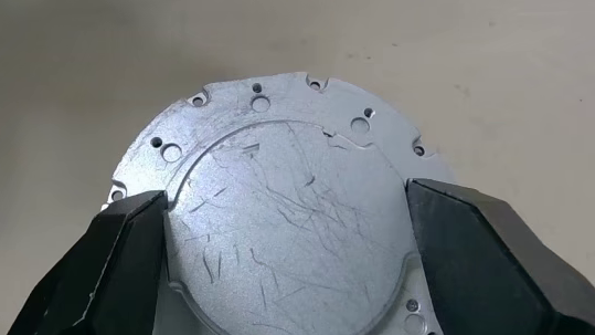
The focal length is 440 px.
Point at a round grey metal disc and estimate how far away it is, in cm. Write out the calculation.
Position in the image: (284, 171)
Edge pixels: (197, 94), (388, 319)
Size in the image = √((388 - 197)² + (319 - 94)²) = 295 px
Real size ≈ 6.8 cm
Distance = focal length · real size / size in the image = 440 · 6.8 / 295 = 10.1 cm
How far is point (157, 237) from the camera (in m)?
0.093
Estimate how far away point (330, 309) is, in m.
0.090
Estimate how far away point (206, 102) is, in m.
0.109
